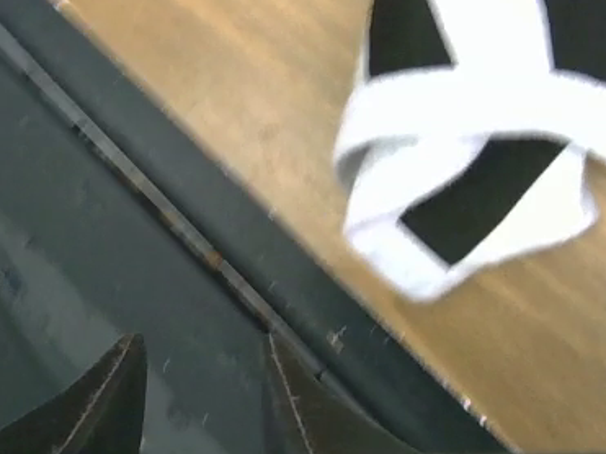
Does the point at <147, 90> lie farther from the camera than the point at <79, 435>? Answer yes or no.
yes
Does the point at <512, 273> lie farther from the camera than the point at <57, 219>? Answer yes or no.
no
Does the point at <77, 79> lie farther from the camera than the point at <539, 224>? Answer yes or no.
yes
